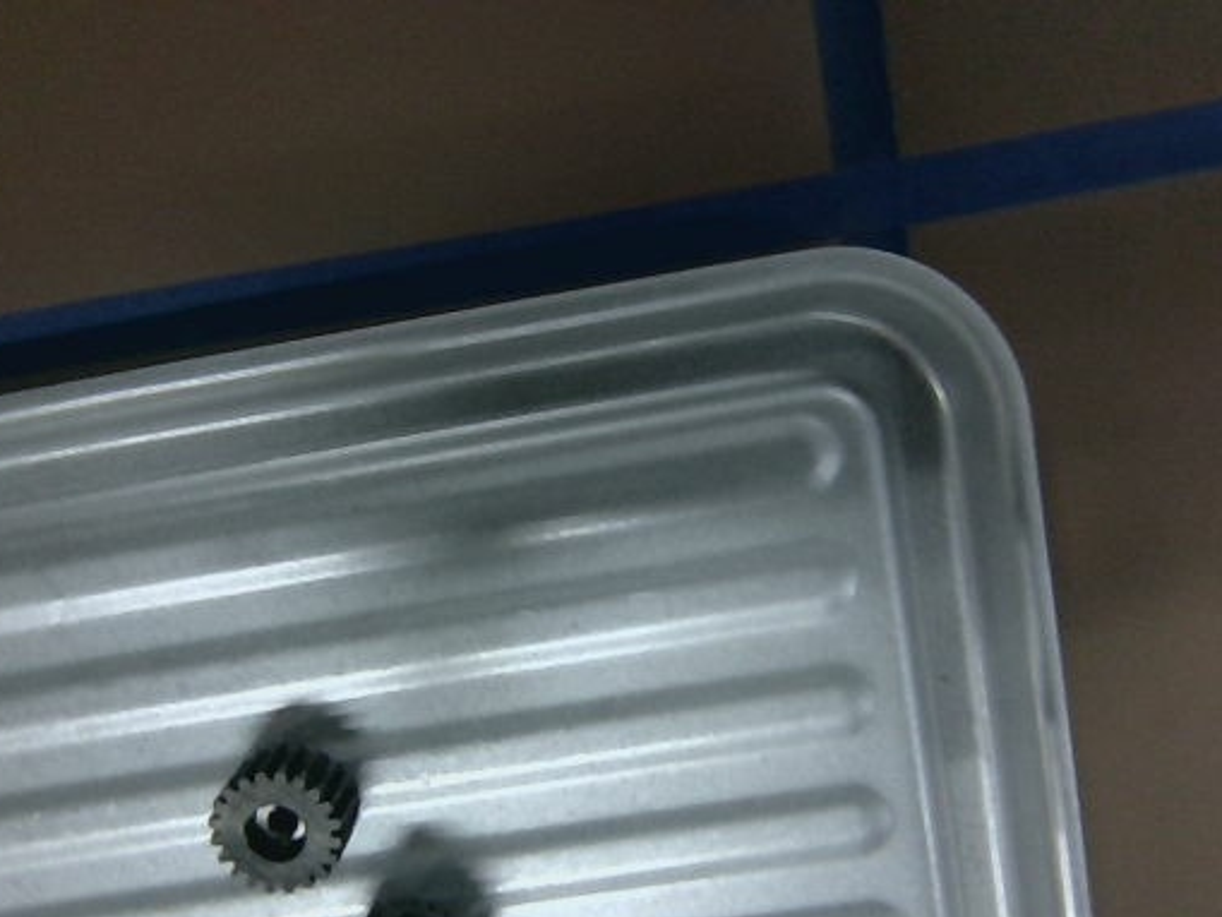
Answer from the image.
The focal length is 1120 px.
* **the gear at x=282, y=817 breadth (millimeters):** 20
